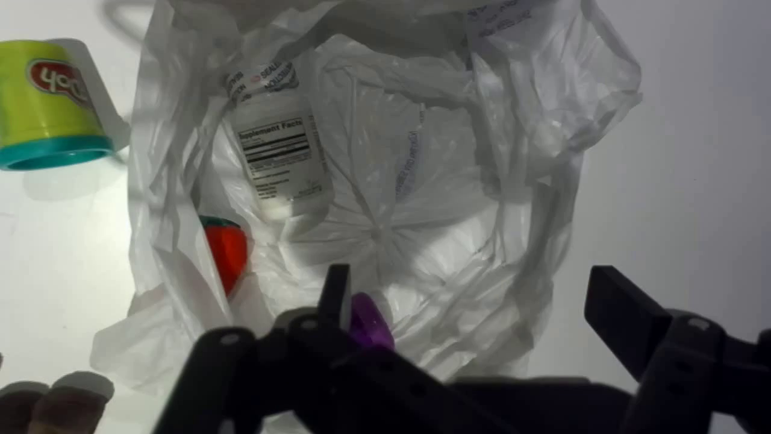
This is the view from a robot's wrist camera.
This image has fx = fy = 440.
- Tell which is farther away: the white bottle at (271, 119) or the plastic bag at (464, 97).
- the plastic bag
- How wide is the white bottle at (271, 119), for grasping purposes in inches?
- 1.7 inches
- How long is the white bottle at (271, 119) in inches?
- 3.2 inches
- Tell me the distance between the camera and the printed label at (55, 77). [inches]
- 8.7 inches
